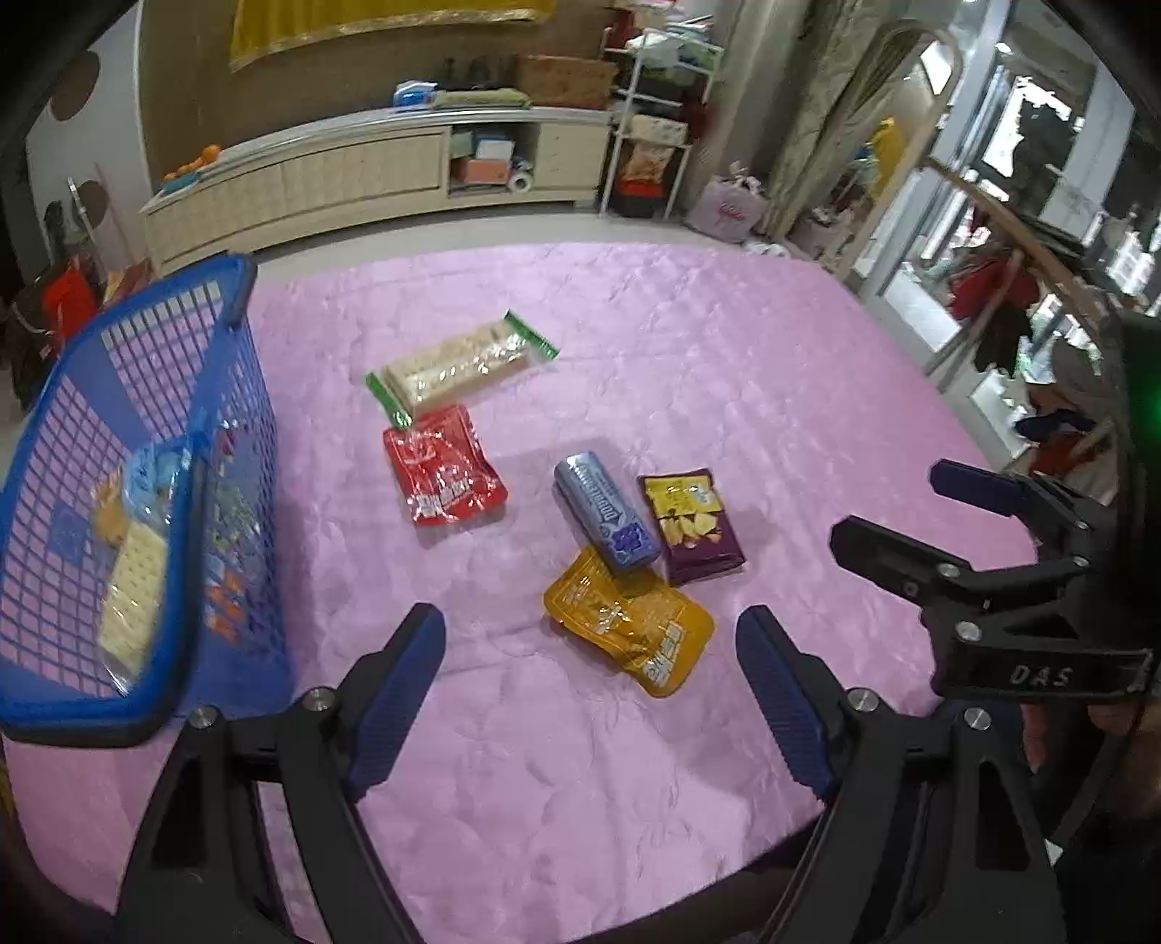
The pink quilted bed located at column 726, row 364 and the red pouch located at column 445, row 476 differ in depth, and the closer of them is the red pouch.
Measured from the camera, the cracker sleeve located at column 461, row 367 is 30.1 cm away.
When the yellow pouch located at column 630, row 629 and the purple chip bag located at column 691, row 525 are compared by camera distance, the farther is the purple chip bag.
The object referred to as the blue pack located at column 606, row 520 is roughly 7.9 cm long.
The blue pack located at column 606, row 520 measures 3.1 cm across.
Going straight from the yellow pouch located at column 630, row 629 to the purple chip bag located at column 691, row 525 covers 7.8 cm.
